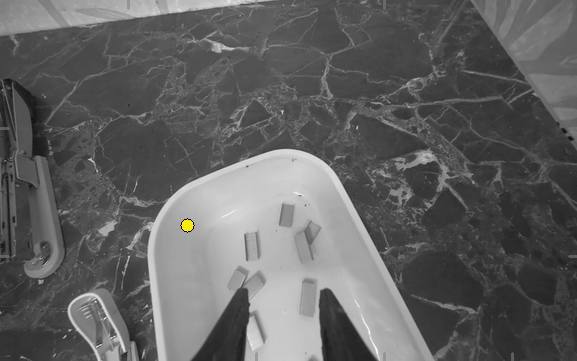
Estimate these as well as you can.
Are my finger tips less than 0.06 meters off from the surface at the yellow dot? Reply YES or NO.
NO
